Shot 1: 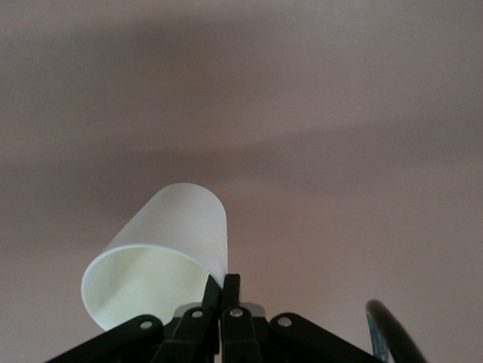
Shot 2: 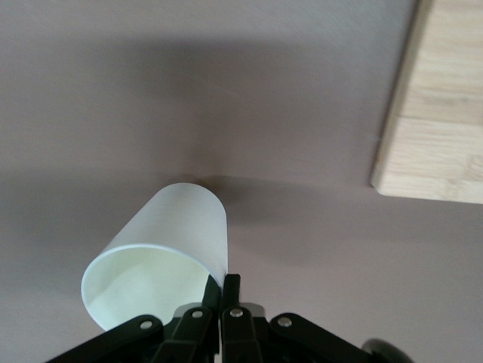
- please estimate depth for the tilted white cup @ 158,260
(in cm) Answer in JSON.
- {"value_cm": 20.0}
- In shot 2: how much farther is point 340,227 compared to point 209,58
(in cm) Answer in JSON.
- {"value_cm": 4.7}
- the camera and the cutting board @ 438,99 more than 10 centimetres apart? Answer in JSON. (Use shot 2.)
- {"value": true}
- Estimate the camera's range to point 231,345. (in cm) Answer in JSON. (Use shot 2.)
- {"value_cm": 9.0}
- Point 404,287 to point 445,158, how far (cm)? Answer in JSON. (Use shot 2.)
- {"value_cm": 12.2}
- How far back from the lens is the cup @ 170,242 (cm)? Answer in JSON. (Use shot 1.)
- {"value_cm": 13.7}
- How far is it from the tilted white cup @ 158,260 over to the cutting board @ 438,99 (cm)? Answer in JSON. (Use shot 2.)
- {"value_cm": 20.3}
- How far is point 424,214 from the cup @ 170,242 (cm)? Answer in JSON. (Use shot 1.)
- {"value_cm": 30.0}
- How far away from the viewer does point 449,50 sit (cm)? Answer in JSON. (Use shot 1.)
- {"value_cm": 24.0}
